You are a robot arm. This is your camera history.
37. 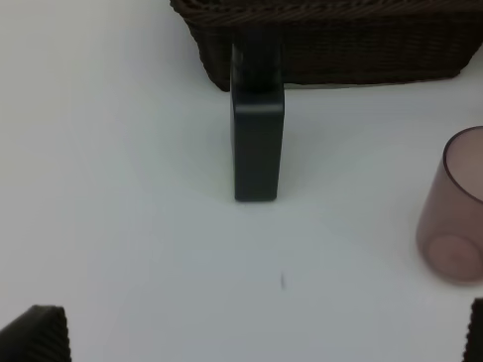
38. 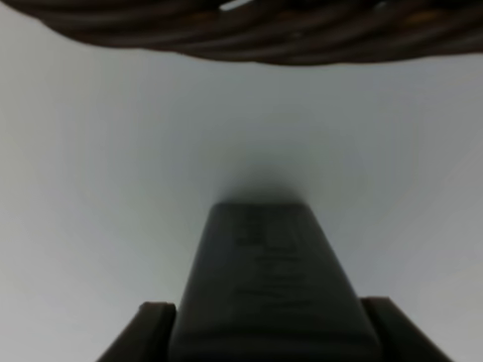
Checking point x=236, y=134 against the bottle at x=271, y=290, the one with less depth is the bottle at x=271, y=290.
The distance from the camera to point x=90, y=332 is nineteen centimetres.
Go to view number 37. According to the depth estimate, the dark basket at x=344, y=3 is forty-seven centimetres from the camera.
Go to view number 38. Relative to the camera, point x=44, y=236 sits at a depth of eighteen centimetres.
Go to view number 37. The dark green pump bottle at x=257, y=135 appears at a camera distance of forty centimetres.
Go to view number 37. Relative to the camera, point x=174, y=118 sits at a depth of fifty-two centimetres.
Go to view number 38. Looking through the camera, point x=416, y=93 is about eighteen centimetres away.
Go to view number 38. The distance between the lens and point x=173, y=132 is eighteen centimetres.
